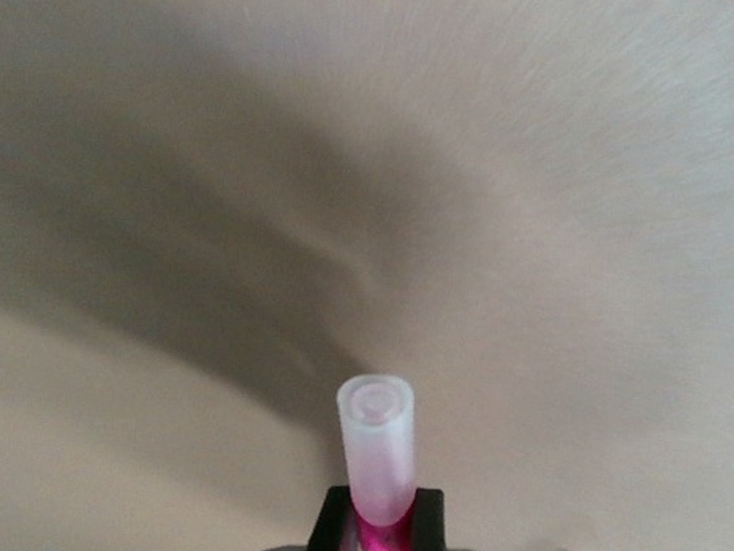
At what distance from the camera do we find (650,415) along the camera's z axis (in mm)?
172

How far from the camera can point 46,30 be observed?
121 mm

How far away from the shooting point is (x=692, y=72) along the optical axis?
0.115m

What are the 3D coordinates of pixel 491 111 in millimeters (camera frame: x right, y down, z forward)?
(25, -33, 123)

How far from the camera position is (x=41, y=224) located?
0.147 metres

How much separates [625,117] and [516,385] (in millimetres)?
79

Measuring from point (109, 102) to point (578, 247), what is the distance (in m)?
0.104

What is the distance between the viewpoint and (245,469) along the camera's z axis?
19.7cm

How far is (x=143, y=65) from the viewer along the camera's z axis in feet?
0.405

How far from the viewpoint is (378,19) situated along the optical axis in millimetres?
115

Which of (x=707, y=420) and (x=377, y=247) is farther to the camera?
(x=707, y=420)

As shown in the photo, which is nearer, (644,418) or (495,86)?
(495,86)

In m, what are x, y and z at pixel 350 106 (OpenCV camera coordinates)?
(-0.003, -0.033, 0.125)

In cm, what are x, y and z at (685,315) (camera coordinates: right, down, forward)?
(8.2, 1.0, 15.0)

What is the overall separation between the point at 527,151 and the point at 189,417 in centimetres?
12.3

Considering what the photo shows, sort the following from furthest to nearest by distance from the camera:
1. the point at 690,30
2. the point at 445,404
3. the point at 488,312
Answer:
the point at 445,404, the point at 488,312, the point at 690,30

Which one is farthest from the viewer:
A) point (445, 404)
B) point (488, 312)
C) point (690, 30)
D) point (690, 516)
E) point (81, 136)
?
point (690, 516)

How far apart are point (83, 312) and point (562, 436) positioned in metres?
0.138

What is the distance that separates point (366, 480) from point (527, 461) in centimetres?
7.5

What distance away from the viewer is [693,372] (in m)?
0.161

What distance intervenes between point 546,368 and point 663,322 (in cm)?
3.3

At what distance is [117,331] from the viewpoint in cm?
16.5

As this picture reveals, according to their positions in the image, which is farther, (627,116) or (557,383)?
(557,383)
